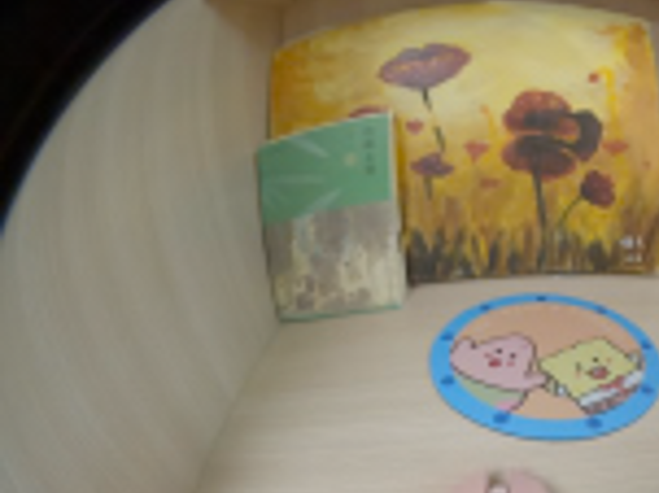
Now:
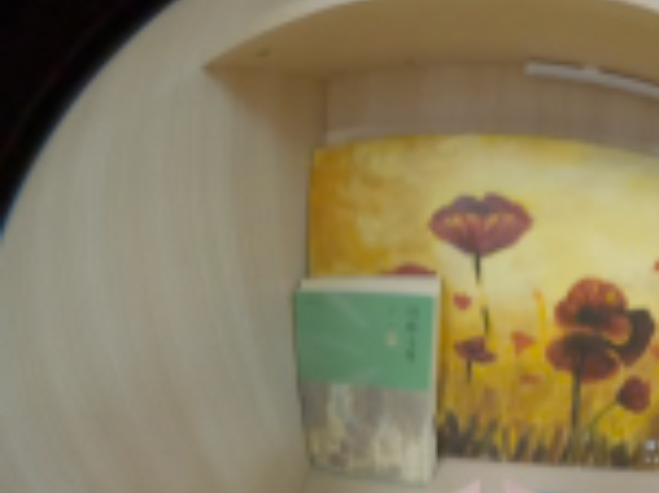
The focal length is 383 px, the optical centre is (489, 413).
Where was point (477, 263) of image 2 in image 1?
[425, 94]
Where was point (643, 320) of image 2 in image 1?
[589, 120]
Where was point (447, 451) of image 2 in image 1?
[417, 274]
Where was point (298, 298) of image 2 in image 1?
[262, 154]
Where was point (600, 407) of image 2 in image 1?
[565, 203]
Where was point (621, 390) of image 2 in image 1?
[583, 185]
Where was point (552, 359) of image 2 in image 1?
[508, 162]
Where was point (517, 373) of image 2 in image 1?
[476, 179]
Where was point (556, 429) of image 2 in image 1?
[526, 231]
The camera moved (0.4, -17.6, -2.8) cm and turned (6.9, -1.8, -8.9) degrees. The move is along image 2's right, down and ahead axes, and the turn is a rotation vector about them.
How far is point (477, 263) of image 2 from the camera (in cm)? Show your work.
In image 1: (425, 94)
Lens distortion: too large to triangulate
Estimated depth ≈ 39.3 cm
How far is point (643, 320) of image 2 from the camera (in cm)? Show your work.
In image 1: (589, 120)
Lens distortion: too large to triangulate
Estimated depth ≈ 40.3 cm
